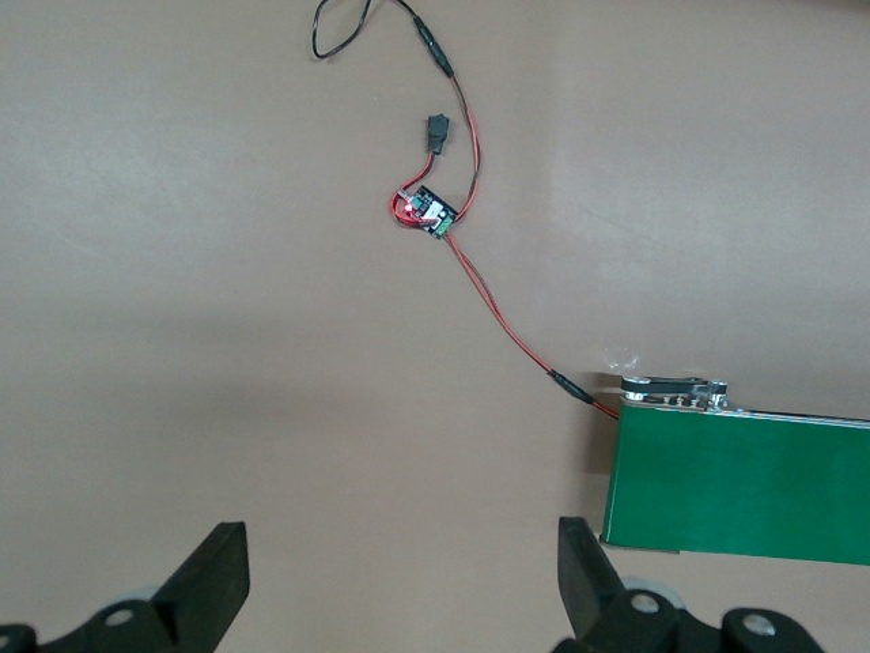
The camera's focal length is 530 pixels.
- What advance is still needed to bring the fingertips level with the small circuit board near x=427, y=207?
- Approximately 40.0 cm
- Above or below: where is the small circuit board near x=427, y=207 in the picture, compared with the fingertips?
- Above
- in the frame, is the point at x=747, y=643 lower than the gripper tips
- Yes
